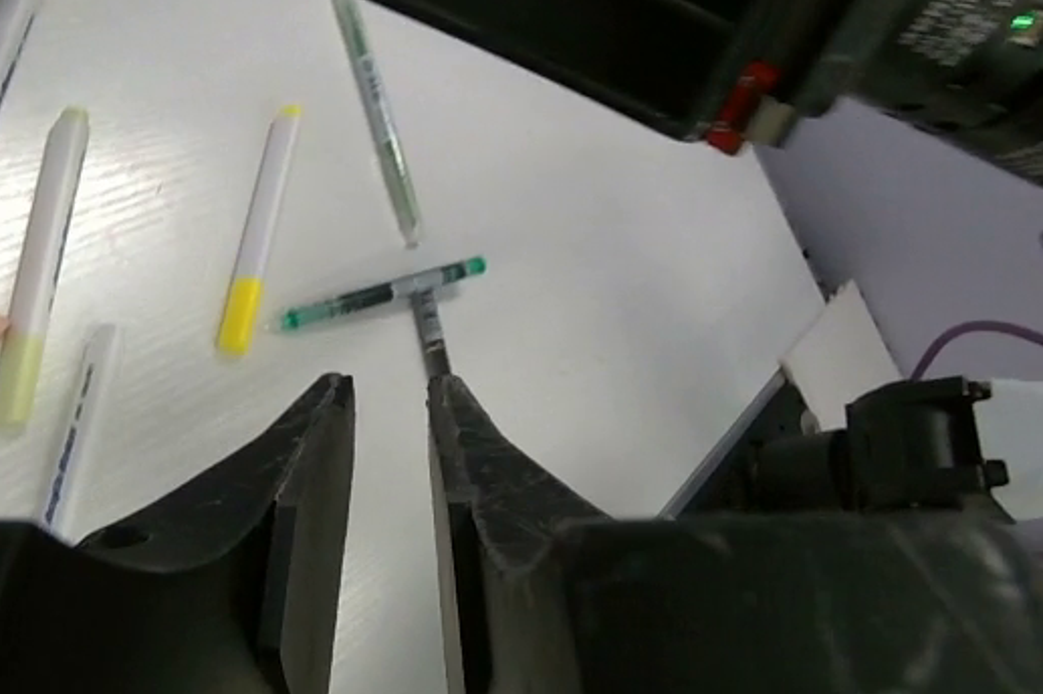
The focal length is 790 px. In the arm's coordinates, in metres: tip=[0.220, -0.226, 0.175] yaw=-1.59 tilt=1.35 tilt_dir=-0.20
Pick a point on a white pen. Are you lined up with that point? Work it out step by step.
White pen: pixel (71, 134)
Spot straight below the gripper: (104, 500)
Error right in the picture ≈ -0.035 m
Error up in the picture ≈ 0.135 m
Picture right, in the arm's axes = (cos(yaw), sin(yaw)) = (cos(-1.59), sin(-1.59)) = (-0.019, -1.000)
Picture up, in the arm's axes = (-sin(yaw), cos(yaw)) = (1.000, -0.019)
Move = error right × picture right + error up × picture up = -0.035 × (-0.019, -1.000) + 0.135 × (1.000, -0.019) = (0.136, 0.032) m
Goal = tip + move = (0.220, -0.226) + (0.136, 0.032) = (0.356, -0.194) m
Length of the move = √(0.136² + 0.032²) = 0.140 m
Lined up (within 0.02 m)? 0.140 ≥ 0.02, so no
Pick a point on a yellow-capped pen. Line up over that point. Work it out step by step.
Yellow-capped pen: pixel (273, 180)
Spot straight below the gripper: (104, 500)
Error right in the picture ≈ 0.050 m
Error up in the picture ≈ 0.144 m
Picture right, in the arm's axes = (cos(yaw), sin(yaw)) = (cos(-1.59), sin(-1.59)) = (-0.019, -1.000)
Picture up, in the arm's axes = (-sin(yaw), cos(yaw)) = (1.000, -0.019)
Move = error right × picture right + error up × picture up = 0.050 × (-0.019, -1.000) + 0.144 × (1.000, -0.019) = (0.143, -0.053) m
Goal = tip + move = (0.220, -0.226) + (0.143, -0.053) = (0.363, -0.279) m
Length of the move = √(0.143² + (-0.053)²) = 0.153 m
Already lined up (within 0.02 m)? 0.153 ≥ 0.02, so no
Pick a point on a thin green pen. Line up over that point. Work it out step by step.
Thin green pen: pixel (380, 118)
Spot straight below the gripper: (104, 500)
Error right in the picture ≈ 0.106 m
Error up in the picture ≈ 0.200 m
Picture right, in the arm's axes = (cos(yaw), sin(yaw)) = (cos(-1.59), sin(-1.59)) = (-0.019, -1.000)
Picture up, in the arm's axes = (-sin(yaw), cos(yaw)) = (1.000, -0.019)
Move = error right × picture right + error up × picture up = 0.106 × (-0.019, -1.000) + 0.200 × (1.000, -0.019) = (0.198, -0.110) m
Goal = tip + move = (0.220, -0.226) + (0.198, -0.110) = (0.418, -0.336) m
Length of the move = √(0.198² + (-0.110)²) = 0.227 m
Already lined up (within 0.02 m)? 0.227 ≥ 0.02, so no
